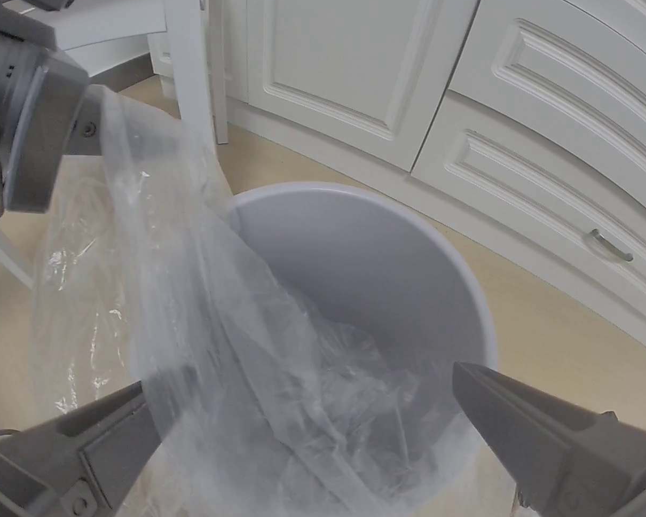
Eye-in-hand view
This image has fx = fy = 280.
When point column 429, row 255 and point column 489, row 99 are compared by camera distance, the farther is point column 489, row 99.
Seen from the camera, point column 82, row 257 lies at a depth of 39.5 cm.
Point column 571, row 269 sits 44.8 cm from the camera.
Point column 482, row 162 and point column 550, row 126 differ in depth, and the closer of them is point column 550, row 126.
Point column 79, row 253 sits 39.8 cm from the camera.
